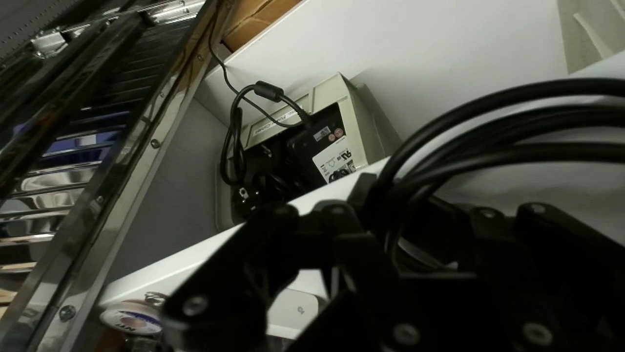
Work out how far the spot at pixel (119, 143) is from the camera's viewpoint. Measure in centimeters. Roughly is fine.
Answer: 36 cm
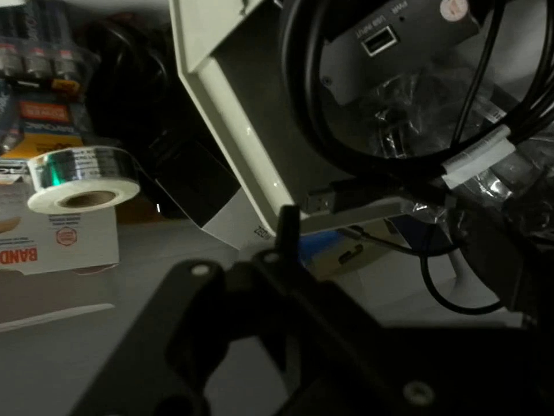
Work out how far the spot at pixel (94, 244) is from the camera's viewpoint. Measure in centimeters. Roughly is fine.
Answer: 34 cm
